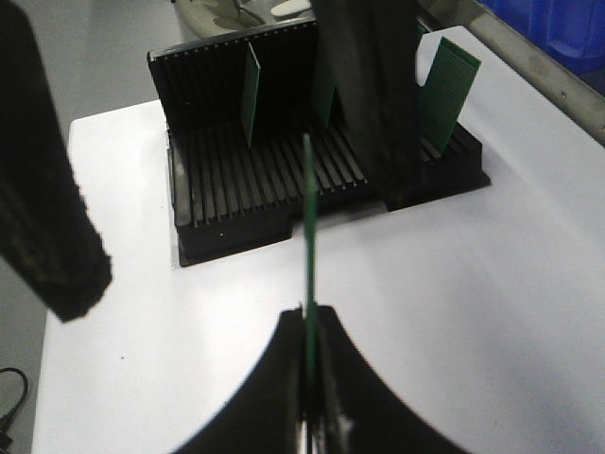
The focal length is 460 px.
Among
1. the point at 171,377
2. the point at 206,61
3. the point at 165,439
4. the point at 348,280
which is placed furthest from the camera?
the point at 206,61

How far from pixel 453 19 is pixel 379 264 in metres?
0.412

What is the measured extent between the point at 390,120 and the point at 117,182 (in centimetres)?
41.2

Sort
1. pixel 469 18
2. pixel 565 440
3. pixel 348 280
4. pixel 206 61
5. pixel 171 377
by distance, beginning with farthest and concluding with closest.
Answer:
pixel 469 18 → pixel 206 61 → pixel 348 280 → pixel 171 377 → pixel 565 440

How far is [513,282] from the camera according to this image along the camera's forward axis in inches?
13.12

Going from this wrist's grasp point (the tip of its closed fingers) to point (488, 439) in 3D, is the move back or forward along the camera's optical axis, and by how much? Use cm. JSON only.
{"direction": "forward", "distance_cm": 15.0}

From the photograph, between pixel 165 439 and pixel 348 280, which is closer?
pixel 165 439

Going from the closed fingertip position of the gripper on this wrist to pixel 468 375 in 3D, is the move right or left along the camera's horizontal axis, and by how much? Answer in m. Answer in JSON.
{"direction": "right", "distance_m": 0.102}

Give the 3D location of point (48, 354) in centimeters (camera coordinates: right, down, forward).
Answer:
(-17.8, 9.8, 33.3)

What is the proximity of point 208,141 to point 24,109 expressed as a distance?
374mm

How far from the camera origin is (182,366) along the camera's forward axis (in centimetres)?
31.6

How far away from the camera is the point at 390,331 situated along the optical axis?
318 millimetres

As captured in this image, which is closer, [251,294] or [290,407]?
[290,407]

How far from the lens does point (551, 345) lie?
29.9cm

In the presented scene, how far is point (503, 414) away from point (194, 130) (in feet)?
1.167

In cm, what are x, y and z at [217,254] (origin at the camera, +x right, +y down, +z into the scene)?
(-6.6, 3.1, 37.3)

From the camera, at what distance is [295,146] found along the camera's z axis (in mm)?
415

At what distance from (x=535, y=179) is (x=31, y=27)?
0.402m

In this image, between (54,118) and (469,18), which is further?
(469,18)

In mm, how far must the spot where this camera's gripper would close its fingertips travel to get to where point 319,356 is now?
26

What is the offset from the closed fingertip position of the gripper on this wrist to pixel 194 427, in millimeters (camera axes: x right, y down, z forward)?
(-68, 98, 172)

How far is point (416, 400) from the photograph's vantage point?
0.286 metres

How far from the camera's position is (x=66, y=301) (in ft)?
0.290

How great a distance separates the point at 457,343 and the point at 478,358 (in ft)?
0.051

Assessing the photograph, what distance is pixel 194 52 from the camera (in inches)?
16.56

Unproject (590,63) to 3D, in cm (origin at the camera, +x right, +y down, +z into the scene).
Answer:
(26.6, -13.9, 43.0)

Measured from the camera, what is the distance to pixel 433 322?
1.047ft
